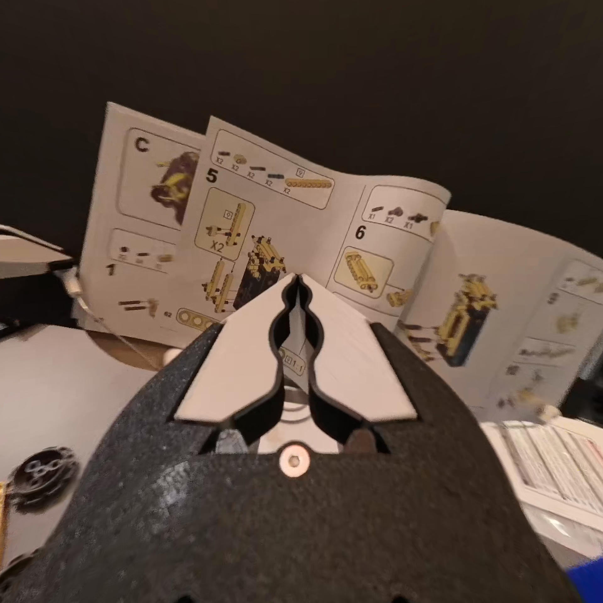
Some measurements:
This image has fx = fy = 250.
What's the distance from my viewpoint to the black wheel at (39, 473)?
About 19.7 centimeters from the camera.
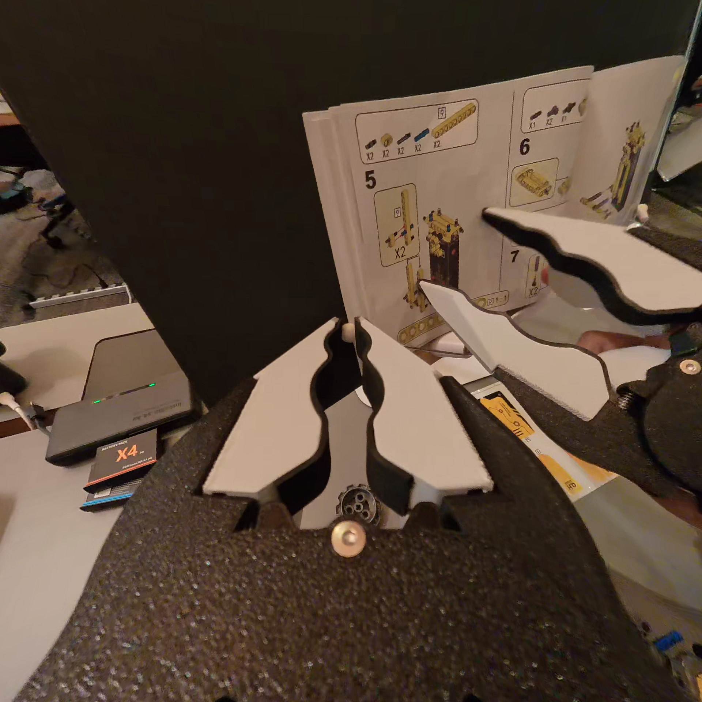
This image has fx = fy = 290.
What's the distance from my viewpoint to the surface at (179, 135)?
About 9.7 centimeters from the camera.
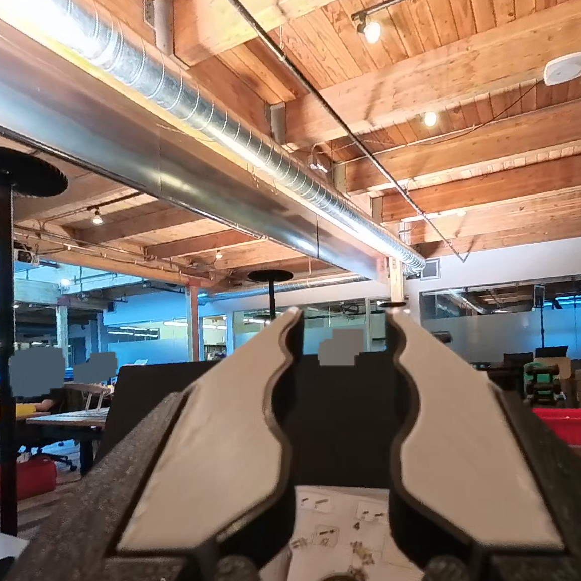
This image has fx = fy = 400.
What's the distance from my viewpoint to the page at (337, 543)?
About 36.5 centimeters from the camera.
